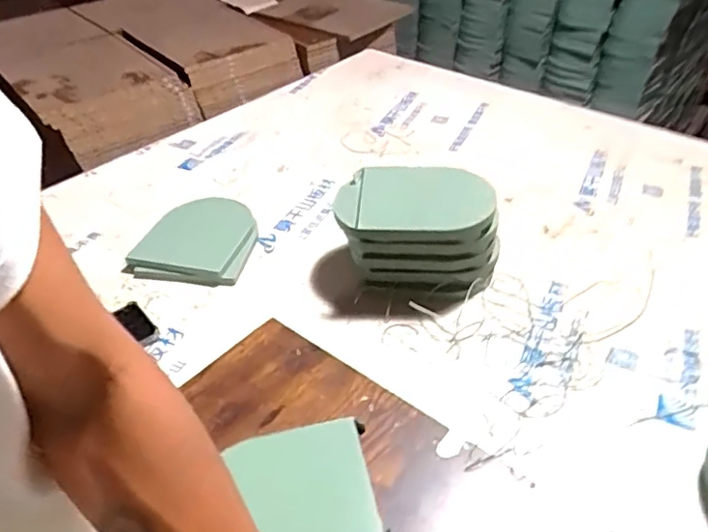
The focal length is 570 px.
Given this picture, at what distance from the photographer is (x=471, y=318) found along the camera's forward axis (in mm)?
711

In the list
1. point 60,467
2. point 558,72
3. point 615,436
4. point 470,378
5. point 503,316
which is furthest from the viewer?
point 558,72

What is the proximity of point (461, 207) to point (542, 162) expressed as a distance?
35.4cm

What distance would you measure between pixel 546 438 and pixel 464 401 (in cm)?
9.3

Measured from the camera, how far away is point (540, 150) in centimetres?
100.3

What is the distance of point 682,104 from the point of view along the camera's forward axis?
6.755 ft

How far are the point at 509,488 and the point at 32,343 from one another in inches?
17.53

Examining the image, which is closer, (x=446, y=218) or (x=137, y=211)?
(x=446, y=218)

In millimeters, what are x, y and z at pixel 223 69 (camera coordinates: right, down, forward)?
(-358, -541, 1599)

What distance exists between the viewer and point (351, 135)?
3.613 ft

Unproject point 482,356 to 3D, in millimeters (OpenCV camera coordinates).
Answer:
(155, 109, 674)

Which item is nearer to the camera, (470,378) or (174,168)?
(470,378)

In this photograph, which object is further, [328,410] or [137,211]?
[137,211]

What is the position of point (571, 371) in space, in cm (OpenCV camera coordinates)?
(25.3, 12.2, 64.4)

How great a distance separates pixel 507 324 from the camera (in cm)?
70.6

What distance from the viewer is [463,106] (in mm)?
1148

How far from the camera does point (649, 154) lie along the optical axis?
95.2 cm

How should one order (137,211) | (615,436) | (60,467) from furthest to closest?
(137,211), (615,436), (60,467)

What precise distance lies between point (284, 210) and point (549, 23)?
1.11 m

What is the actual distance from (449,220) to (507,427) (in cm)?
24.6

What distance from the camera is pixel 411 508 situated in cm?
53.5

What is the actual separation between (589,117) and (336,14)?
0.95 m

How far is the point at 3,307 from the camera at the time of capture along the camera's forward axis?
0.25 m
